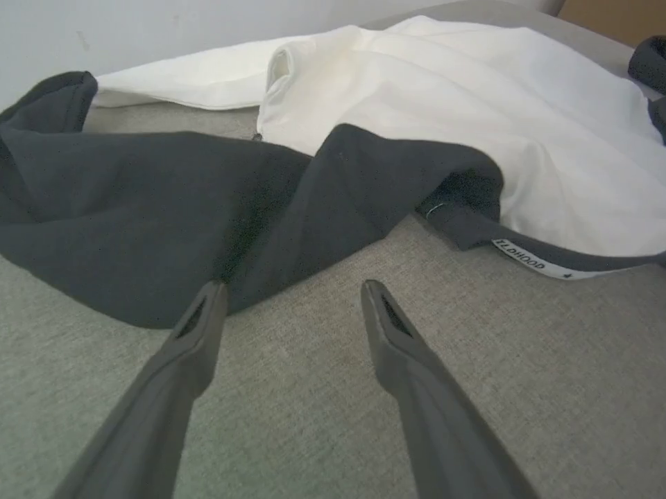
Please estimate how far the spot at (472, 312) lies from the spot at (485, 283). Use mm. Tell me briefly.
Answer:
Taking depth into account, the spot at (472, 312) and the spot at (485, 283) are 19 mm apart.
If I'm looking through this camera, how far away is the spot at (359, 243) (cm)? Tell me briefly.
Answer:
Looking through the camera, the spot at (359, 243) is about 17.3 cm away.
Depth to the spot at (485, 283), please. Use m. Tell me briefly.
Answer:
The distance from the camera to the spot at (485, 283) is 0.169 m.
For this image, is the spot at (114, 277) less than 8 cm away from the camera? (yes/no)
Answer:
no
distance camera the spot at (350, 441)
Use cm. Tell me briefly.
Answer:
Seen from the camera, the spot at (350, 441) lies at a depth of 12.2 cm.
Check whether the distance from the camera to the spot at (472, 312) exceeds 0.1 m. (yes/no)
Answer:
yes
